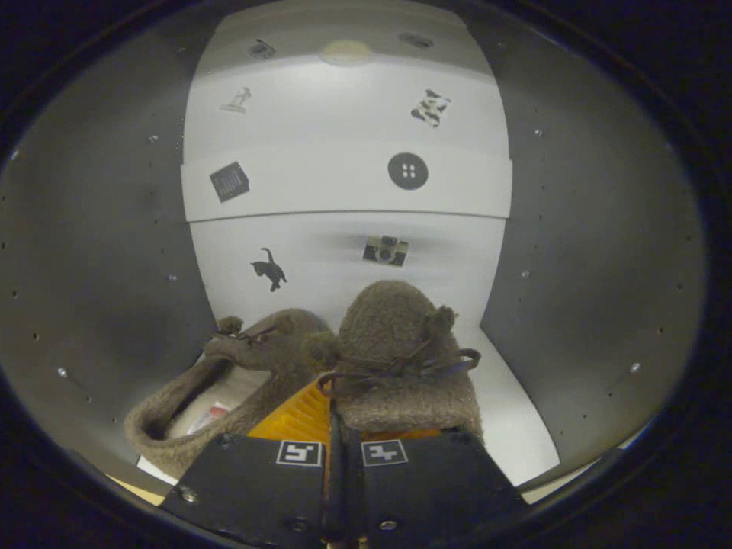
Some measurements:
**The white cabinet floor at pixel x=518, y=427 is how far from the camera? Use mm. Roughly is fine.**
Maybe 151 mm.

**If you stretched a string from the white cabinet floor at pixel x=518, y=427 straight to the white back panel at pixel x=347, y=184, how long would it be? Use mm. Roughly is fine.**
It comes to 305 mm.

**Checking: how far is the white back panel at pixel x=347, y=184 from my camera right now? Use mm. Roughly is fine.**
It's 218 mm away.

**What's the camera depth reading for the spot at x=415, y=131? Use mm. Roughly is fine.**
Depth: 196 mm.

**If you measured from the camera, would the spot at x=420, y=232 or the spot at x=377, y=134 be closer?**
The spot at x=377, y=134 is nearer the lens.

